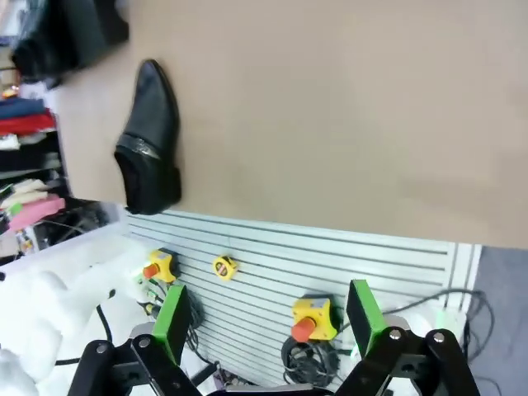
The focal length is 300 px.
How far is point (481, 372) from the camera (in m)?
1.088
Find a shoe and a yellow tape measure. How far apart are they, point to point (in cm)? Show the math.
Shoe: at (145, 148), depth ≈ 46.1 cm
Yellow tape measure: at (224, 266), depth ≈ 71.2 cm
Gap across the image ≈ 26.3 cm
Depth gap = 71.2 − 46.1 = 25.1 cm
Total distance = √(gap across the image² + depth gap²) = √(26.3² + 25.1²) = 36.4 cm
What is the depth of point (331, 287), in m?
0.578
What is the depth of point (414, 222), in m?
0.329
